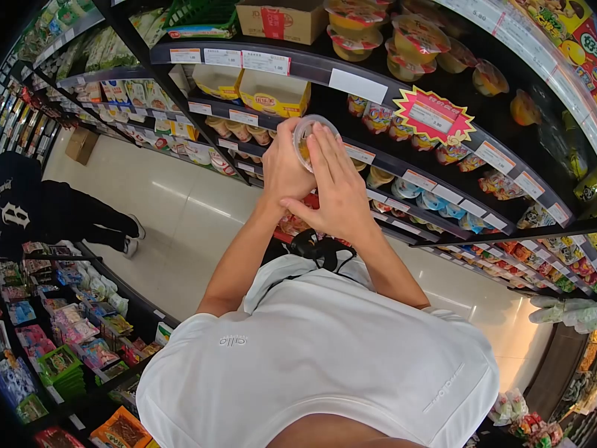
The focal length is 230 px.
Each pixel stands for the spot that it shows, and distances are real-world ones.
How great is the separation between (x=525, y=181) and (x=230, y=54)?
0.64 metres

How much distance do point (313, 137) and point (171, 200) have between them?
1517mm

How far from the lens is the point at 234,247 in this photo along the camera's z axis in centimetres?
37.0

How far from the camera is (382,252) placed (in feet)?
1.12

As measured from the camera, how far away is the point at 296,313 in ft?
0.94

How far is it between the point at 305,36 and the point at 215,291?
1.570 feet

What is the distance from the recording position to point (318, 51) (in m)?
0.32

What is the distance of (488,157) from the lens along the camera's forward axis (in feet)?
1.00

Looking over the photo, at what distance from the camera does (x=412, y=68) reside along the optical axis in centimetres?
24.9

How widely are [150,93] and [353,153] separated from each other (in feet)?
2.54

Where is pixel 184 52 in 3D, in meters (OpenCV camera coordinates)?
(-0.247, -0.358, 0.337)

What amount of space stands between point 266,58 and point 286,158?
0.21 meters

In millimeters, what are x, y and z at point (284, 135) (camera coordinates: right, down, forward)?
(-20, -116, 287)

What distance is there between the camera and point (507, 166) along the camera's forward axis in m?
0.29

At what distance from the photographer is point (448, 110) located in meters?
0.28

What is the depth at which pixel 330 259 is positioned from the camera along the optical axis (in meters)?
0.52

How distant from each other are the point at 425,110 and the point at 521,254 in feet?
3.06

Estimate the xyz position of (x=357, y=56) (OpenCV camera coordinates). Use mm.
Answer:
(94, -282, 299)
